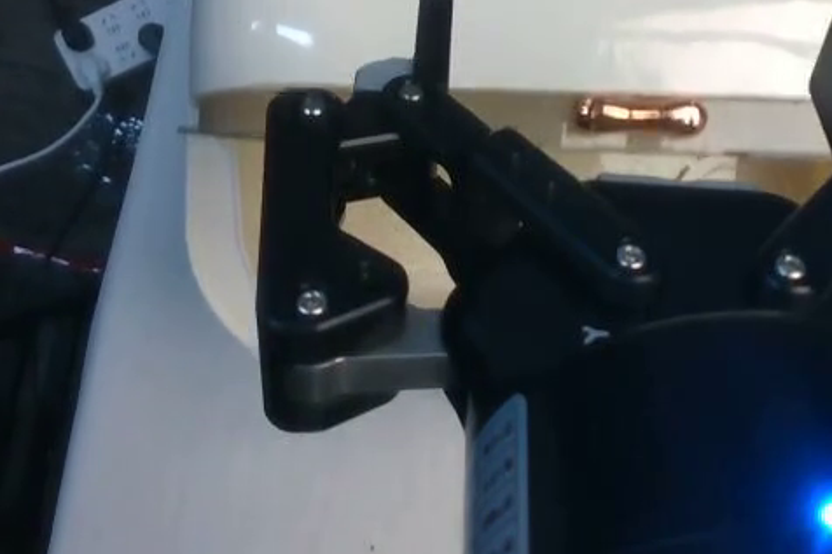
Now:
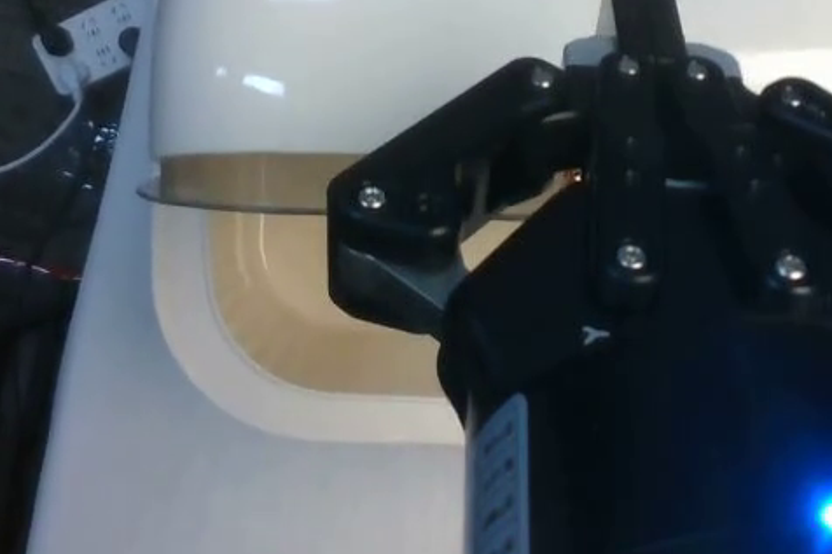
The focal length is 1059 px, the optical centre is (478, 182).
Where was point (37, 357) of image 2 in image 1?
[57, 342]
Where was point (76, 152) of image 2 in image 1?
[95, 146]
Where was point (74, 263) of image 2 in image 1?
[96, 251]
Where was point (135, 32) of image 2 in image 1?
[155, 27]
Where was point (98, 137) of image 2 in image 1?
[117, 130]
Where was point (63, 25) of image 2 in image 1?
[85, 21]
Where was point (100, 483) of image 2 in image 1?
[126, 440]
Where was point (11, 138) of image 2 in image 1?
[32, 132]
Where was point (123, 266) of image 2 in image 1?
[150, 232]
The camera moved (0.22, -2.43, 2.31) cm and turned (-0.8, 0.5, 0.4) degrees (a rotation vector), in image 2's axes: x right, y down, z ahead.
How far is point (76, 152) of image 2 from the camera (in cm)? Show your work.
In image 1: (95, 146)
Lens distortion: small
Without the rotation = (95, 146) rotated by (0.8, -0.5, -0.4) degrees = (84, 134)
Disparity in y = 134 - 152 = -18 px
Pixels from centre = 134 - 182 = -48 px
Depth = (focal length * move down - pixels from centre * move ahead) / disparity = (1059 * (-2.43) - (-48) * 2.31) / (-18) = (-2573.37 - (-110.88)) / (-18) = -2462.49 / (-18) = 136.8 cm
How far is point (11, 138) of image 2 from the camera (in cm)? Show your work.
In image 1: (32, 132)
Lens distortion: small
Without the rotation = (32, 132) rotated by (0.8, -0.5, -0.4) degrees = (20, 120)
Disparity in y = 120 - 138 = -18 px
Pixels from centre = 120 - 182 = -62 px
Depth = (focal length * move down - pixels from centre * move ahead) / disparity = (1059 * (-2.43) - (-62) * 2.31) / (-18) = (-2573.37 - (-143.22)) / (-18) = -2430.15 / (-18) = 135.0 cm
